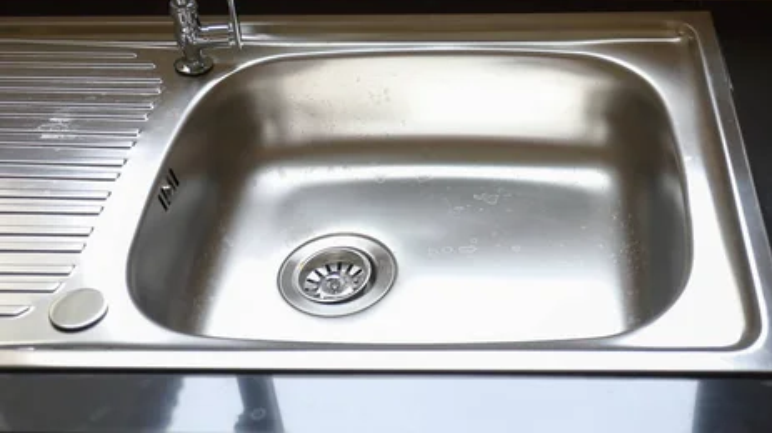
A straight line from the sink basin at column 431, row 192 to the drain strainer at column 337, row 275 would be 0.13 meters long.
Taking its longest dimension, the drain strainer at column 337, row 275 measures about 0.11 meters.
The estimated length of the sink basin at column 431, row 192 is 0.52 meters.
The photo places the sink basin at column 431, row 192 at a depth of 1.57 meters.
